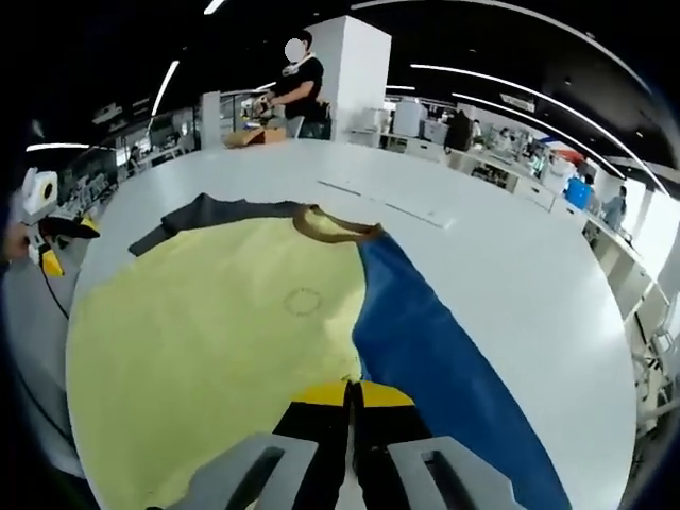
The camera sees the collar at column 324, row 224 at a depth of 28 centimeters.
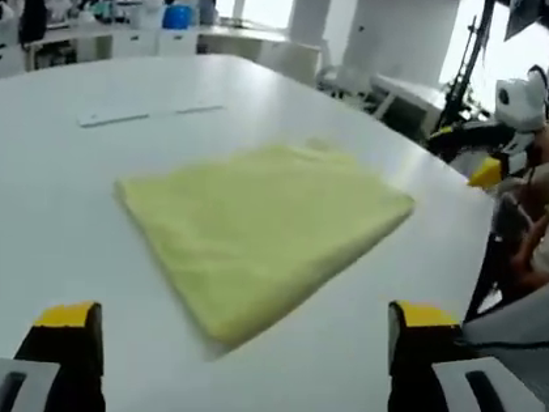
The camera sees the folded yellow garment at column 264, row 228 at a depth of 30 centimeters.
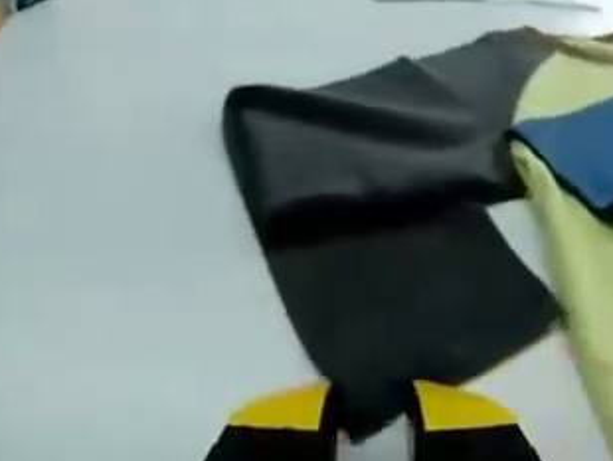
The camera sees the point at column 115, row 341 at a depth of 16 centimeters.
